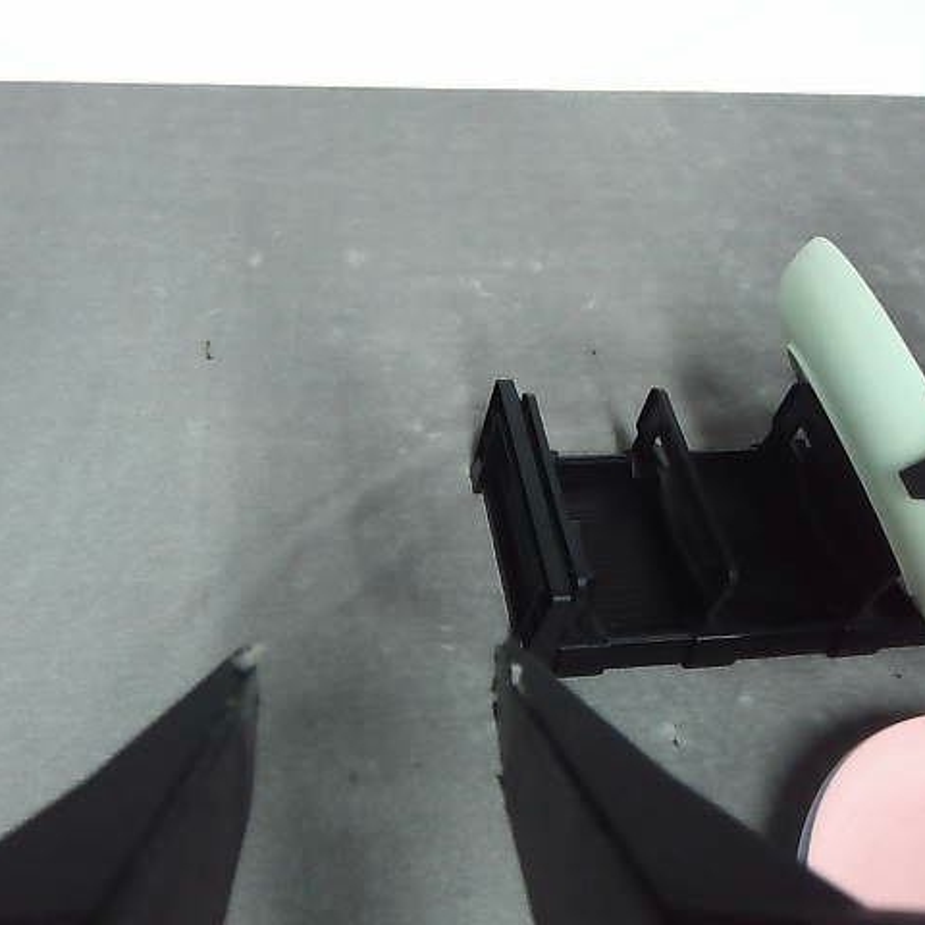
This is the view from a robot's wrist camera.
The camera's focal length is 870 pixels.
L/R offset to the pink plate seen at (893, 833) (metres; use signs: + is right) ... +0.215
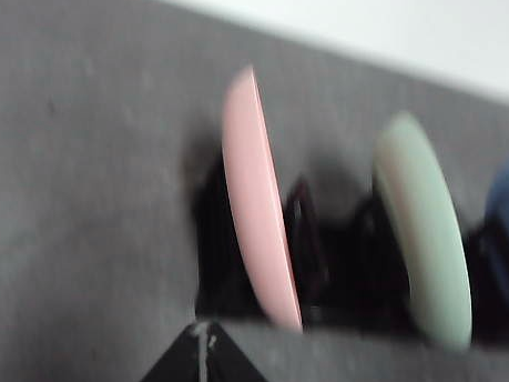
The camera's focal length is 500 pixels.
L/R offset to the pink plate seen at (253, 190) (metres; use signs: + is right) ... +0.029
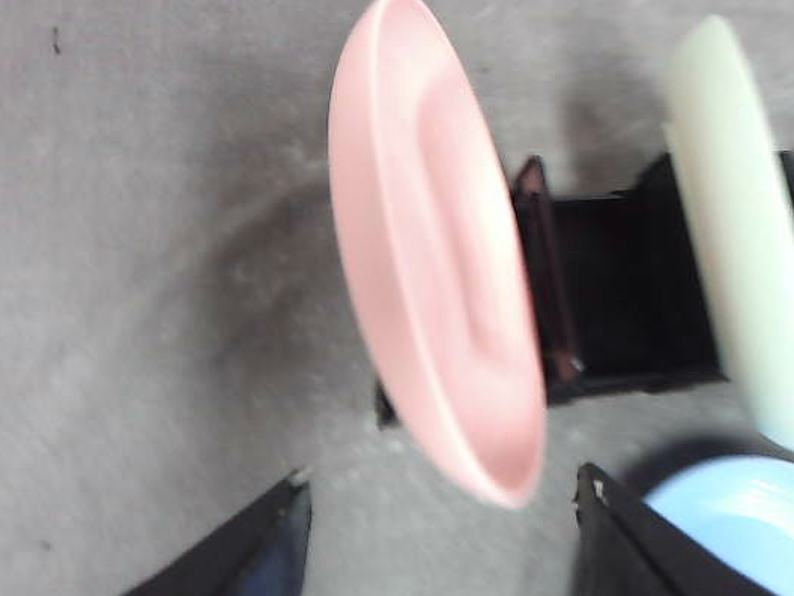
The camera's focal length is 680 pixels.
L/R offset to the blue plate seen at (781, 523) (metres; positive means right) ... +0.186
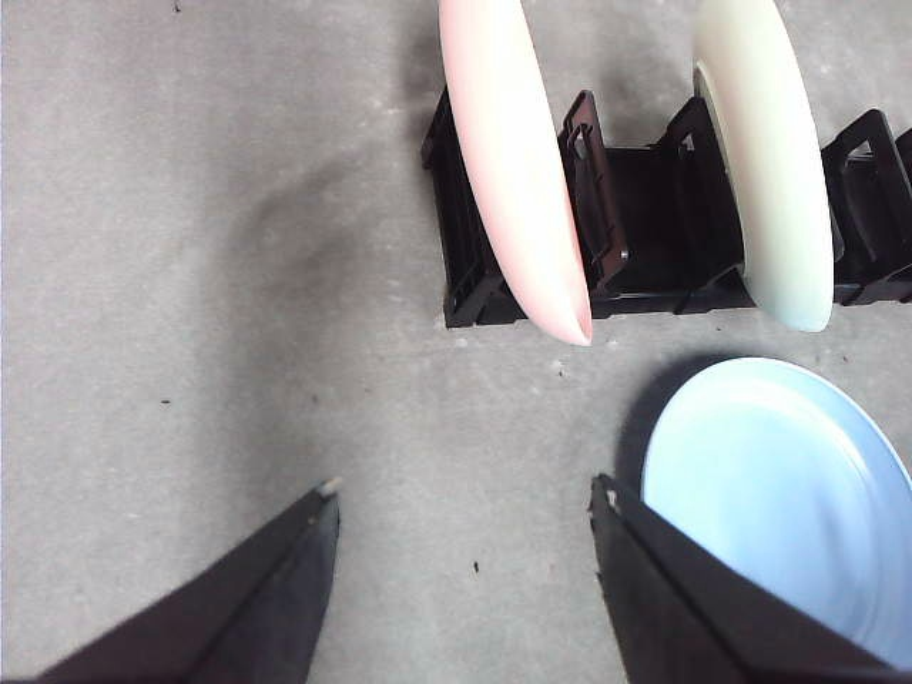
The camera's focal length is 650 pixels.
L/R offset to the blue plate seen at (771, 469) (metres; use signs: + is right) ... +0.189
